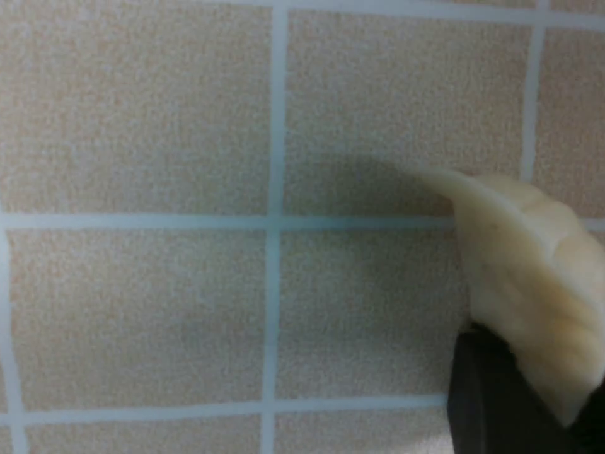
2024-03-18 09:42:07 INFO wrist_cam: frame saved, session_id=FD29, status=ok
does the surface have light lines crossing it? yes, in a grid
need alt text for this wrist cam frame A dark gripper holds a pale, pleated, dumpling-like object above a tan surface with a white grid.
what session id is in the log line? FD29
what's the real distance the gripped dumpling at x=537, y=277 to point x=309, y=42 2.4 inches
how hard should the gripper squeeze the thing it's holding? gently, it could deform
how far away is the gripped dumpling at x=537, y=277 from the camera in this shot 4.1 inches
